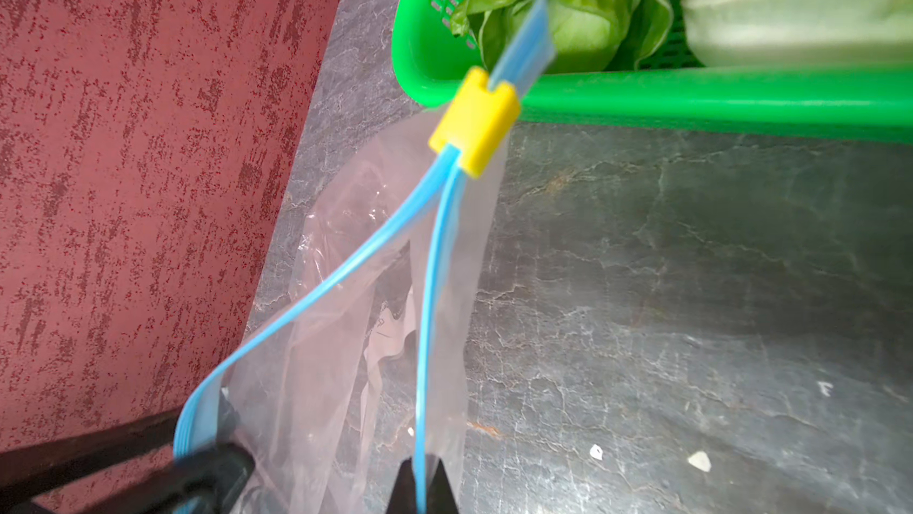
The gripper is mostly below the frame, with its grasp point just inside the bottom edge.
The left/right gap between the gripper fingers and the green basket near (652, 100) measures 8.7 centimetres right.
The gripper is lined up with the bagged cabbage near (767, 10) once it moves 13.7 centimetres right and 11.1 centimetres up.
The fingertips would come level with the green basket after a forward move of 8.5 centimetres.
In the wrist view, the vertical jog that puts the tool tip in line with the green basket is 8.2 centimetres up.
